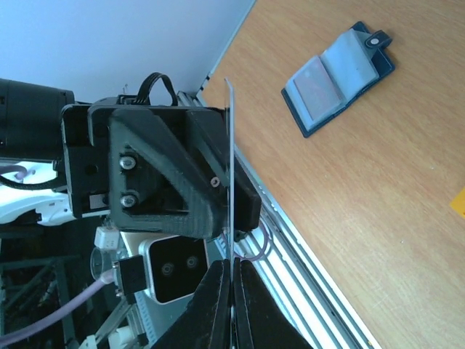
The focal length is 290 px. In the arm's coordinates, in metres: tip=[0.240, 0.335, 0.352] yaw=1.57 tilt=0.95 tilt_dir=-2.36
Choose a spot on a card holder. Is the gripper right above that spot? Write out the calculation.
Card holder: at (338, 75)
Going straight down, the gripper lands at: (434, 234)
Gap right in the picture ≈ -0.094 m
Gap up in the picture ≈ 0.227 m
Picture right, in the arm's axes = (cos(yaw), sin(yaw)) = (cos(1.57), sin(1.57)) = (0.001, 1.000)
Picture up, in the arm's axes = (-sin(yaw), cos(yaw)) = (-1.000, 0.001)
Move = gap right × picture right + gap up × picture up = -0.094 × (0.001, 1.000) + 0.227 × (-1.000, 0.001) = (-0.227, -0.094) m
Goal = tip + move = (0.240, 0.335) + (-0.227, -0.094) = (0.013, 0.241) m
Length of the move = √((-0.227)² + (-0.094)²) = 0.246 m
Lined up (within 0.02 m)? 0.246 ≥ 0.02, so no
